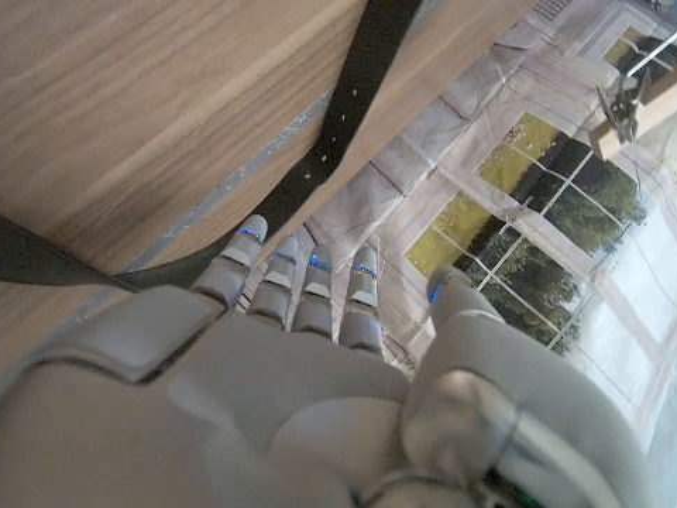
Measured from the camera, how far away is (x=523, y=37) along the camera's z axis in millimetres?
660

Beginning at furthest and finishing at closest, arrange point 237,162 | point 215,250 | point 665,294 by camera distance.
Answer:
point 665,294 → point 215,250 → point 237,162

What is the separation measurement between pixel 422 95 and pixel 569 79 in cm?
32.1

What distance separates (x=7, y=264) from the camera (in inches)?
5.93

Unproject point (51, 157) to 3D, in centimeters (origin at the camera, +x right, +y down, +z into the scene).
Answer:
(-12.4, -3.8, 13.3)

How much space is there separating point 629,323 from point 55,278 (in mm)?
725

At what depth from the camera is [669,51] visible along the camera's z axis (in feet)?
2.159

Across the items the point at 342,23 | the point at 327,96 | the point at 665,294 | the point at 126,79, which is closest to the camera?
the point at 126,79

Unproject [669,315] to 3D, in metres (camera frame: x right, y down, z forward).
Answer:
(0.563, 0.098, 0.548)

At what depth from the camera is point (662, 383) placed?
0.518m

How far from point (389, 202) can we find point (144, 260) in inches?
16.24

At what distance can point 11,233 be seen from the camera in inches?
5.55

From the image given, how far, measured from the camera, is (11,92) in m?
0.108

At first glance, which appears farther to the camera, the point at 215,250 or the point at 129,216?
the point at 215,250

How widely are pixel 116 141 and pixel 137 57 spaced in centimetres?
4.1

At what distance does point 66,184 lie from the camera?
0.486ft

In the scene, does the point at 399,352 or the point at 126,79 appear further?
the point at 399,352

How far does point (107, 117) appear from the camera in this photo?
5.54 inches

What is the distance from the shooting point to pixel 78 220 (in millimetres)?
168

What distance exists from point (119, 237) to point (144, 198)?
0.109 feet

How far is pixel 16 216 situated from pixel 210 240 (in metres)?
0.170

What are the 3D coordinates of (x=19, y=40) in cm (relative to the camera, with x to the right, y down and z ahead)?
(-10.3, -6.3, 10.0)

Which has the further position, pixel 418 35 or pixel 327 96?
pixel 418 35
